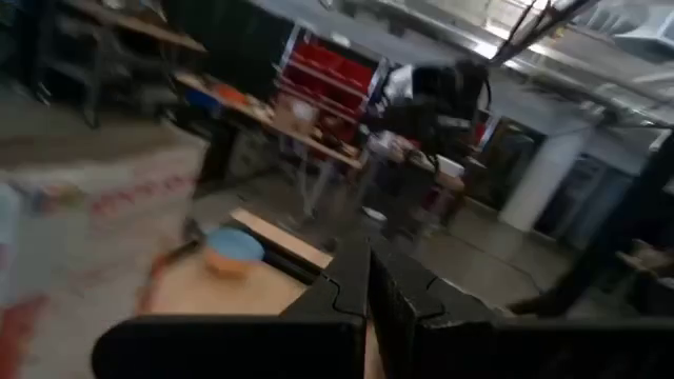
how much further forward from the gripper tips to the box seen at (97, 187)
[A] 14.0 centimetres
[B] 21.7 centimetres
[A]
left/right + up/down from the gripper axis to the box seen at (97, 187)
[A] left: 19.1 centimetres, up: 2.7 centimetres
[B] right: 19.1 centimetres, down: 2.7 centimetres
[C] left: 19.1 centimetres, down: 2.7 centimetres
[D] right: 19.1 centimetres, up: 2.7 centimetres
[C]
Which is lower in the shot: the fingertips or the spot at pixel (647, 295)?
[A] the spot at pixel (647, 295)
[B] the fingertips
[A]
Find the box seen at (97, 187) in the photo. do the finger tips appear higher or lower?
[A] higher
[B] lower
[B]
